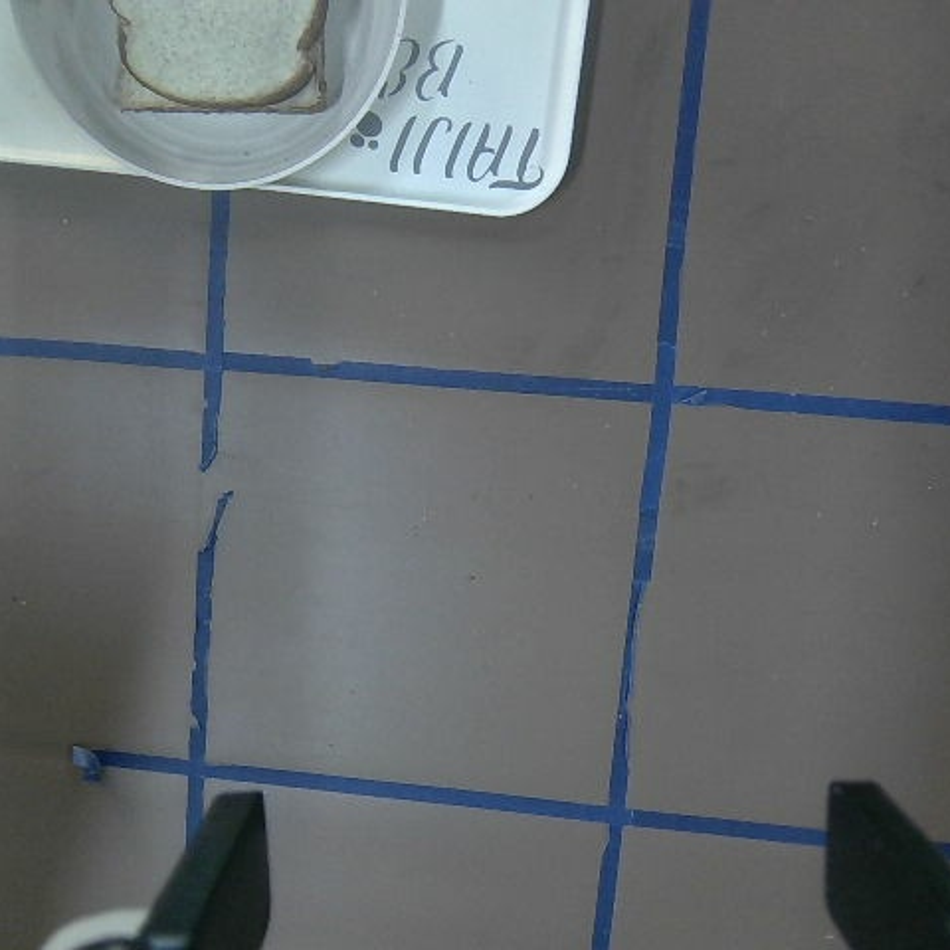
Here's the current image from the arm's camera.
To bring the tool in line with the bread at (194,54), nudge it left.
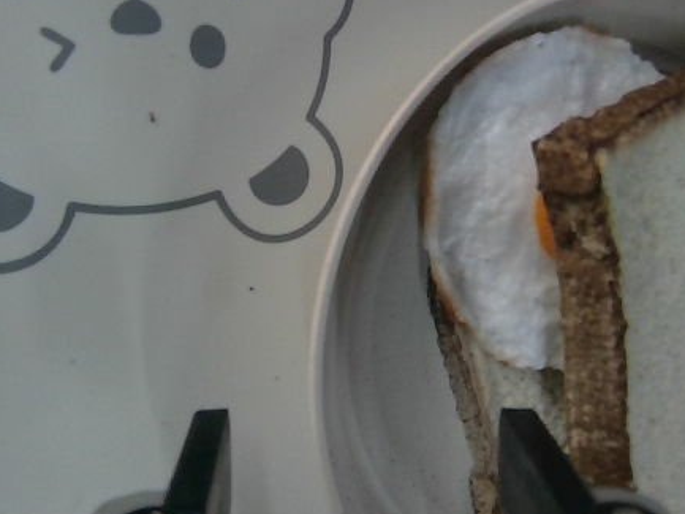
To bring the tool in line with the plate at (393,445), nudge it right.
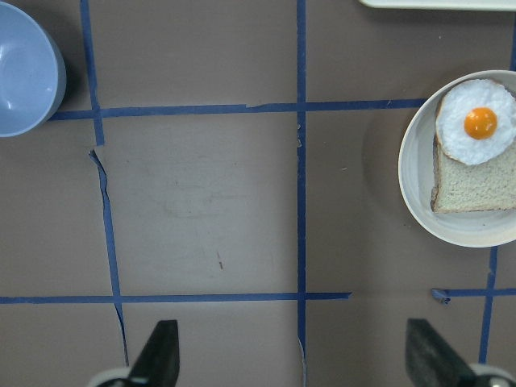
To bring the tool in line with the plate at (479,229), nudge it right.
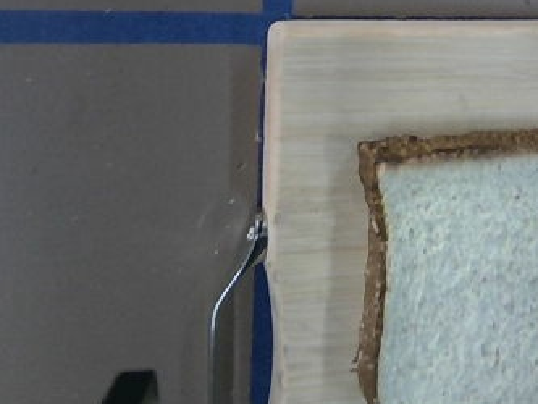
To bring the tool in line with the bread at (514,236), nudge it right.
